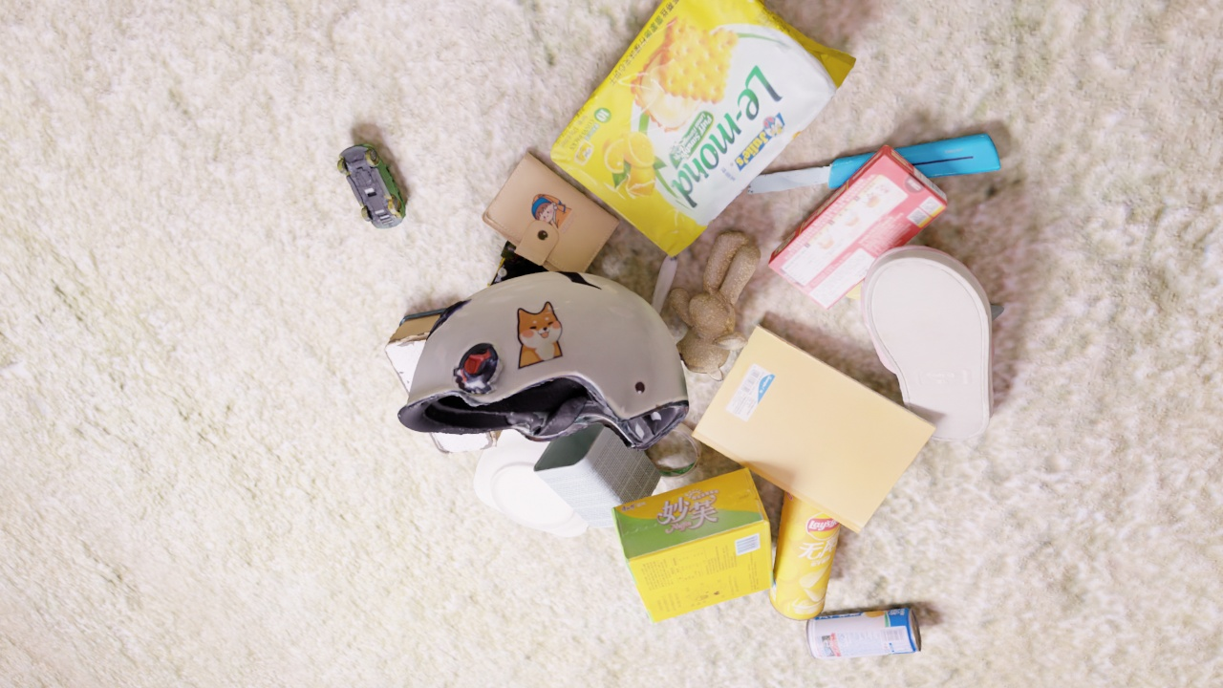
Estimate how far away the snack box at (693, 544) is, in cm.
99.3
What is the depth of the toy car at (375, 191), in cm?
90.1
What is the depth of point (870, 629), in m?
1.083
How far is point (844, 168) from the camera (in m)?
0.776
